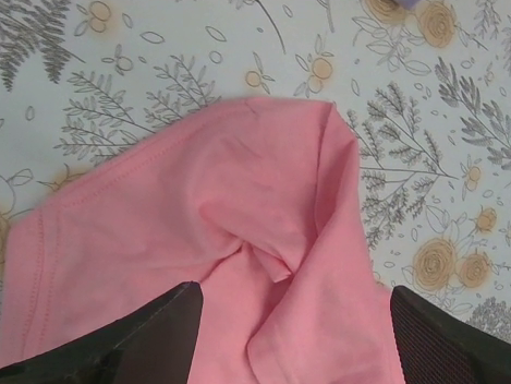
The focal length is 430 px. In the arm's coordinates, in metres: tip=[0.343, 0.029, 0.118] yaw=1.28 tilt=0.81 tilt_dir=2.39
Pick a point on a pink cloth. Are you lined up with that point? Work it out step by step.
Pink cloth: at (235, 201)
Going straight down, the gripper lands at: (225, 248)
Error right in the image ≈ 0.006 m
Error up in the image ≈ 0.025 m
Image right, in the arm's axes = (cos(yaw), sin(yaw)) = (cos(1.28), sin(1.28)) = (0.287, 0.958)
Image up, in the arm's axes = (-sin(yaw), cos(yaw)) = (-0.958, 0.287)
Move = error right × image right + error up × image up = 0.006 × (0.287, 0.958) + 0.025 × (-0.958, 0.287) = (-0.022, 0.013) m
New position = tip + move = (0.343, 0.029) + (-0.022, 0.013) = (0.321, 0.042) m
Length of the move = √((-0.022)² + 0.013²) = 0.026 m
Lined up (within 0.02 m)? 0.026 ≥ 0.02, so no
